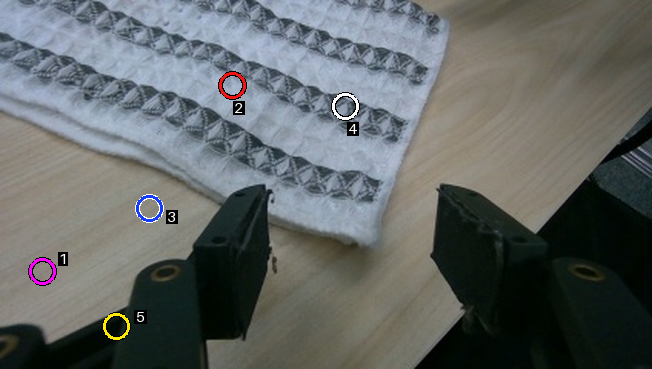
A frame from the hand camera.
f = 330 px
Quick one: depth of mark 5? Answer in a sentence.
The estimated depth of mark 5 from the camera is 62 mm.
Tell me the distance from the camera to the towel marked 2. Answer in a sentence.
The distance from the camera to the towel marked 2 is 142 mm.
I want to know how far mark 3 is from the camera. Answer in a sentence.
From the lens, mark 3 is about 118 mm away.
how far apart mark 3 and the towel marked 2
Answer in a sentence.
The direct distance between mark 3 and the towel marked 2 works out to 61 mm.
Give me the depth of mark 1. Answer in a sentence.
Mark 1 sits 104 mm from the camera.
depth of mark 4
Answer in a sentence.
The camera sees mark 4 at a depth of 145 mm.
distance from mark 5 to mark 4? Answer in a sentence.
The Euclidean distance from mark 5 to mark 4 measures 113 mm.
